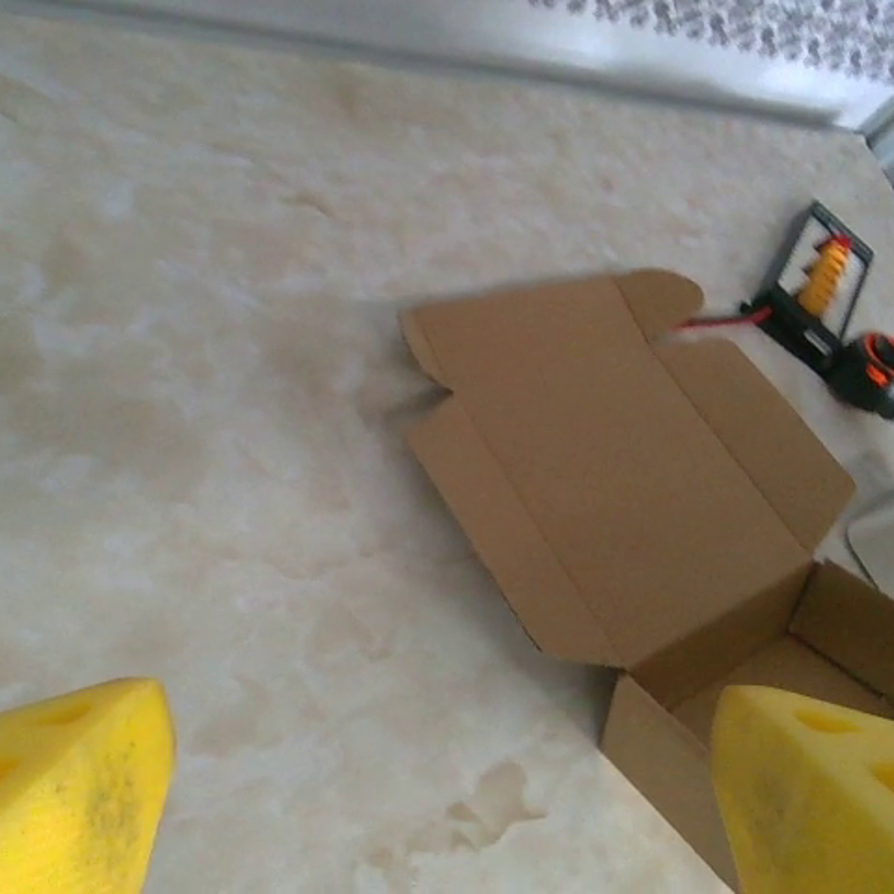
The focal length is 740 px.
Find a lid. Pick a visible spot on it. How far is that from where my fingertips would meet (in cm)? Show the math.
Where the fingertips would meet: pixel (442, 720), depth ~ 9.4 cm
Lid: pixel (617, 466), depth ~ 37.4 cm
Ahead = object depth - fingertip depth = 37.4 - 9.4 = 28.0 cm
Right of the fingertips ~ 9.1 cm
Down from the fingertips ~ -2.7 cm
Distance = sqrt(ahead**2 + right**2 + down**2) = sqrt(28.0**2 + 9.1**2 + (-2.7)**2) = 29.6 cm
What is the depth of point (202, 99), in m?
0.397
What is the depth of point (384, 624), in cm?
31.5
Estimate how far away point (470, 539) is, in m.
0.328
